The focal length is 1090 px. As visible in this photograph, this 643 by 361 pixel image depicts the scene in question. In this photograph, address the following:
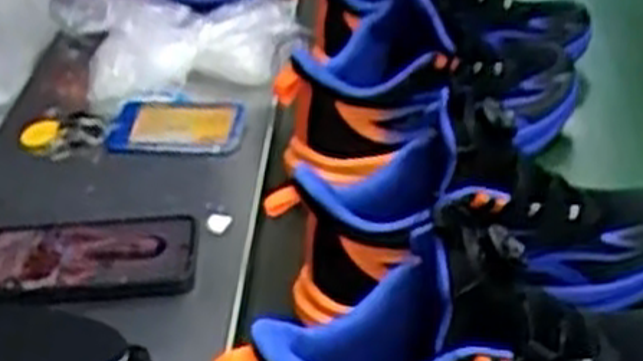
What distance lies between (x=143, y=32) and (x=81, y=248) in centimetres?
33.3

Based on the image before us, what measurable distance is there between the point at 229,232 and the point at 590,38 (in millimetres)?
487

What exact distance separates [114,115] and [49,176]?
221mm

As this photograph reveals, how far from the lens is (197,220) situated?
0.82m

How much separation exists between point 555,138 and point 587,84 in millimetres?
132

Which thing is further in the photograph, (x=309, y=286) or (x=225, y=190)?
(x=225, y=190)

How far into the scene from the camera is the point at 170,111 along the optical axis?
0.96 metres

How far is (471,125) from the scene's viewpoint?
0.68 m

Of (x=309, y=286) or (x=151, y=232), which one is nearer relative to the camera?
(x=309, y=286)

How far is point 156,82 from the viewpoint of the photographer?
3.360 ft

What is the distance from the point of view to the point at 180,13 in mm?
1101

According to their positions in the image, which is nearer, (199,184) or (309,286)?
(309,286)

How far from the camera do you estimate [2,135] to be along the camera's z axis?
3.932 feet

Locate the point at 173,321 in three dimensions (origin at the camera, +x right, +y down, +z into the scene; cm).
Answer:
(-9.8, 9.3, 72.2)

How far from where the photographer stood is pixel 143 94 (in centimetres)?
99.2

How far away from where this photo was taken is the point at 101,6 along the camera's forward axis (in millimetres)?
1132

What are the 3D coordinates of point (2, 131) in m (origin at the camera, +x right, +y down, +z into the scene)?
(-0.348, -0.053, 1.201)

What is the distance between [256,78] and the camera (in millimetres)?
1024

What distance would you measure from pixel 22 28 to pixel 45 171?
20.1cm

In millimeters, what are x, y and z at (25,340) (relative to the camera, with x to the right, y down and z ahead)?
(-150, 81, 555)

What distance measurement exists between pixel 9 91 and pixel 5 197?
118 millimetres
